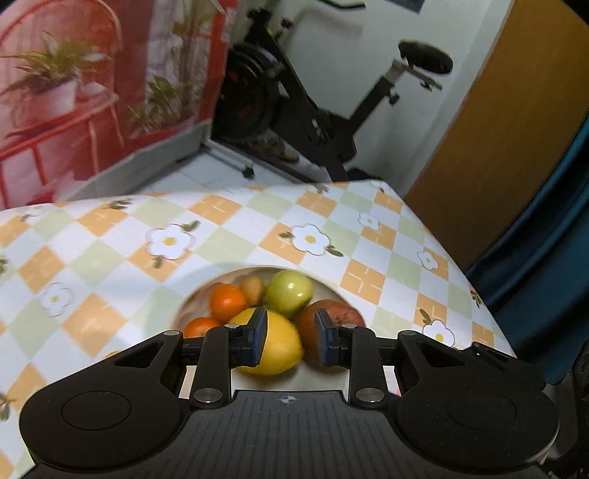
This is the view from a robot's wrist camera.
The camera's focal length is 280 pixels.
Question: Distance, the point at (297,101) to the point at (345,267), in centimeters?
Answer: Somewhere around 89.1 cm.

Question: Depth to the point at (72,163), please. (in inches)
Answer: It's 23.3 in away.

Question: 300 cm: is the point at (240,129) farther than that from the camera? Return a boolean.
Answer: false

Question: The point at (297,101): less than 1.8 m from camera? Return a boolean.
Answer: true

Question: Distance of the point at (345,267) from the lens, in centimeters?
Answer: I'd say 35.3 cm.

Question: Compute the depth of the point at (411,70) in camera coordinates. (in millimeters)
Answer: Around 756 mm.

